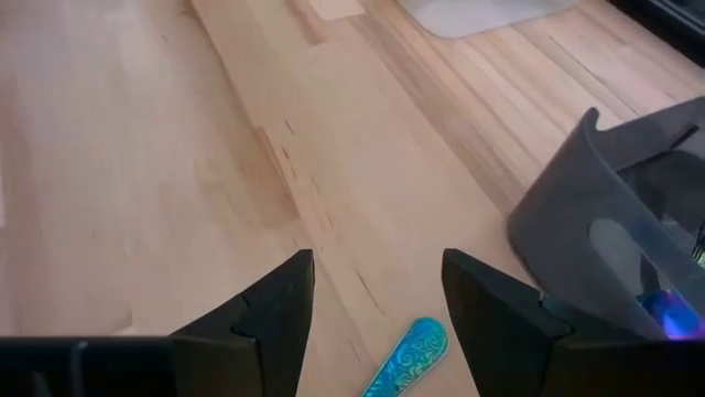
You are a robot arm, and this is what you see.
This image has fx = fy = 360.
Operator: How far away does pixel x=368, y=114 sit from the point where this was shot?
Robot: 25.2 cm
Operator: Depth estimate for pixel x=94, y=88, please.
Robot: 23.9 cm
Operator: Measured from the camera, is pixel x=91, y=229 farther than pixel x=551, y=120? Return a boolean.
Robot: False
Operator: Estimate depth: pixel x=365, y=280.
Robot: 19.1 cm
